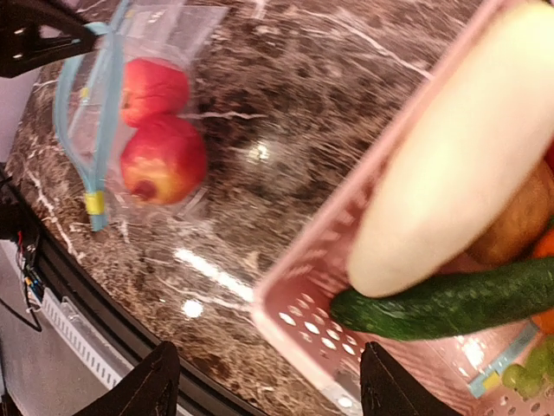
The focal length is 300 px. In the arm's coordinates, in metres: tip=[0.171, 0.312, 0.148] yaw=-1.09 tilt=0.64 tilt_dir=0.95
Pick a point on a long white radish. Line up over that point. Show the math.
Long white radish: at (483, 133)
Where the gripper would land: (324, 297)
Gap right in the image ≈ 0.088 m
Gap up in the image ≈ 0.084 m
Image right, in the arm's axes = (cos(yaw), sin(yaw)) = (cos(-1.09), sin(-1.09)) = (0.462, -0.887)
Image up, in the arm's axes = (-sin(yaw), cos(yaw)) = (0.887, 0.462)
Move = gap right × image right + gap up × image up = 0.088 × (0.462, -0.887) + 0.084 × (0.887, 0.462) = (0.115, -0.039) m
New position = tip + move = (0.171, 0.312) + (0.115, -0.039) = (0.286, 0.273) m
Length of the move = √(0.115² + (-0.039)²) = 0.121 m
Lined up before the move (within 0.02 m)? 0.121 ≥ 0.02, so no
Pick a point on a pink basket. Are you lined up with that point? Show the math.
Pink basket: at (295, 294)
Where the gripper would land: (324, 297)
Gap right in the image ≈ -0.014 m
Gap up in the image ≈ 0.007 m
Image right, in the arm's axes = (cos(yaw), sin(yaw)) = (cos(-1.09), sin(-1.09)) = (0.462, -0.887)
Image up, in the arm's axes = (-sin(yaw), cos(yaw)) = (0.887, 0.462)
Move = gap right × image right + gap up × image up = -0.014 × (0.462, -0.887) + 0.007 × (0.887, 0.462) = (0.000, 0.016) m
New position = tip + move = (0.171, 0.312) + (0.000, 0.016) = (0.171, 0.328) m
Length of the move = √(0.000² + 0.016²) = 0.016 m
Lined up (within 0.02 m)? 0.016 < 0.02, so yes
